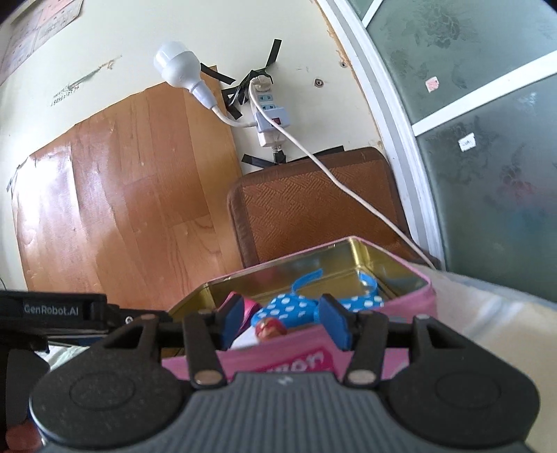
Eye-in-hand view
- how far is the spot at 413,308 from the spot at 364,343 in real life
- 0.120m
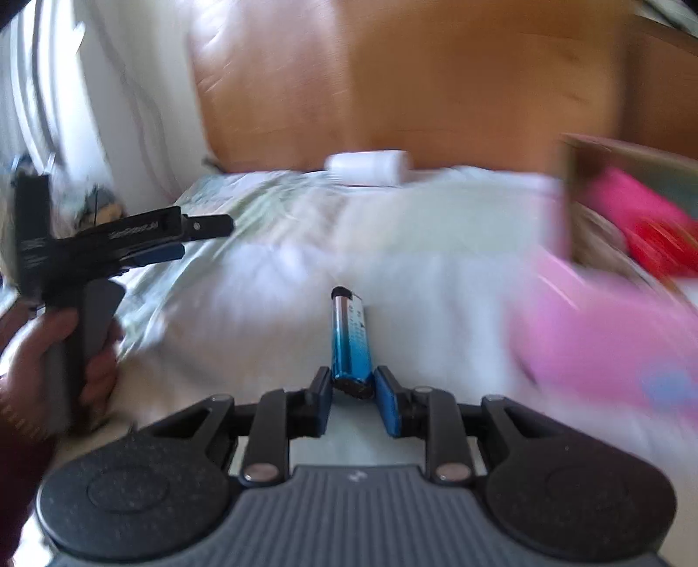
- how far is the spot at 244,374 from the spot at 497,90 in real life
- 0.427m
